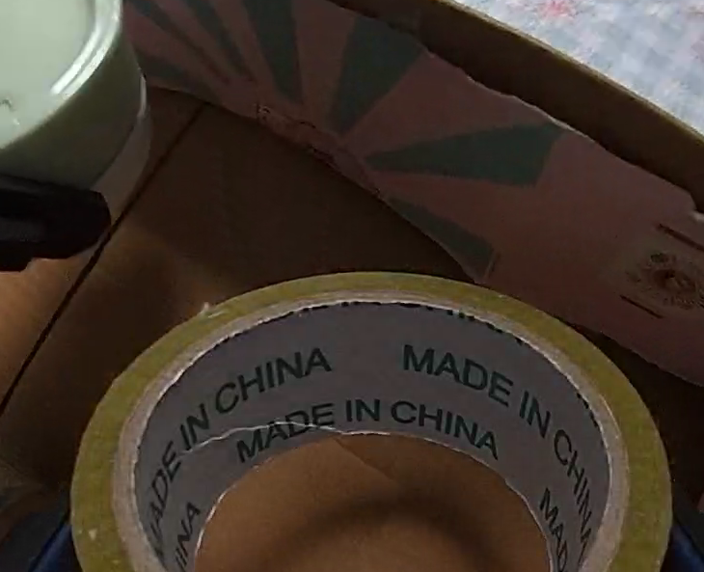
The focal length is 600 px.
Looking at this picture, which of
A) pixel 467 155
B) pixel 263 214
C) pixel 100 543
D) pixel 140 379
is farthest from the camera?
pixel 263 214

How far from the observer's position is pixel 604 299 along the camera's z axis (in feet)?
0.475

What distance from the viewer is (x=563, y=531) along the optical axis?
0.106m

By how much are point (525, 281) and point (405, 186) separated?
1.67 inches

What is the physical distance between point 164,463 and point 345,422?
0.147 ft

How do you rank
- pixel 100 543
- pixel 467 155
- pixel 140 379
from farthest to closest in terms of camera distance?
pixel 467 155 > pixel 140 379 > pixel 100 543

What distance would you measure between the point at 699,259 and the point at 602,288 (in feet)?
0.119

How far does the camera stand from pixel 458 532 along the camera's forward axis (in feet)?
0.548

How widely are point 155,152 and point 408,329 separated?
0.144 m

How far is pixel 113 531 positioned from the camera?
0.079 metres

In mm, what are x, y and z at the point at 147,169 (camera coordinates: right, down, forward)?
(-78, -44, 213)

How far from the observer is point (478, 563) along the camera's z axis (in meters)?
0.163

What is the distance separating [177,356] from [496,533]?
0.115 meters

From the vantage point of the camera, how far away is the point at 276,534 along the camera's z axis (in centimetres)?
17.4

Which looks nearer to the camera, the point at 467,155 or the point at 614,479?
the point at 614,479

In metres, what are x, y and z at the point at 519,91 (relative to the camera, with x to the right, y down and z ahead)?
(0.031, -0.036, 0.103)

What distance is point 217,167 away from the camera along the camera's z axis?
0.208 meters

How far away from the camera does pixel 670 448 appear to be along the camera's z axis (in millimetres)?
159

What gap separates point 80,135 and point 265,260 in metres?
0.092

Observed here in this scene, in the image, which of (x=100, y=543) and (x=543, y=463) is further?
(x=543, y=463)

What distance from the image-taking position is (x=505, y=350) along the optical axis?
0.108 metres

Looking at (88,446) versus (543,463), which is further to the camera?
(543,463)

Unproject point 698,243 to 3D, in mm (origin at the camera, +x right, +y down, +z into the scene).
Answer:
(68, -8, 101)
